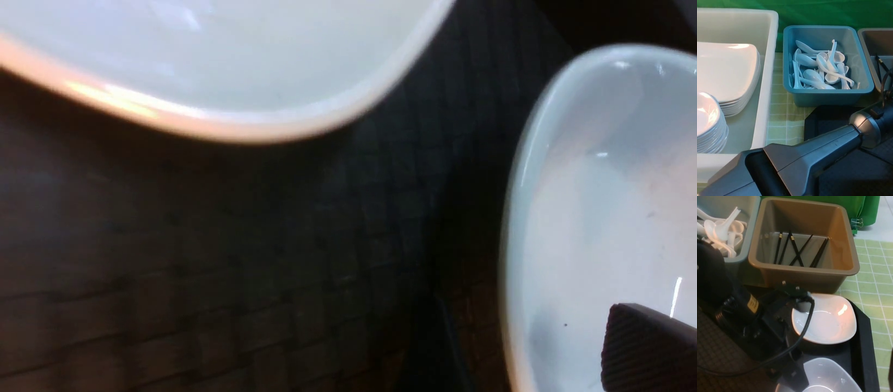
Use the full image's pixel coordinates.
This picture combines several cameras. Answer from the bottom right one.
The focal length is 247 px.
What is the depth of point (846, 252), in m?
0.586
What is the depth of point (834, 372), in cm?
42.3
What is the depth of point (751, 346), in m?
0.304
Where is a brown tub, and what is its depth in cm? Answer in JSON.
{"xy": [806, 275], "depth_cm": 49.4}
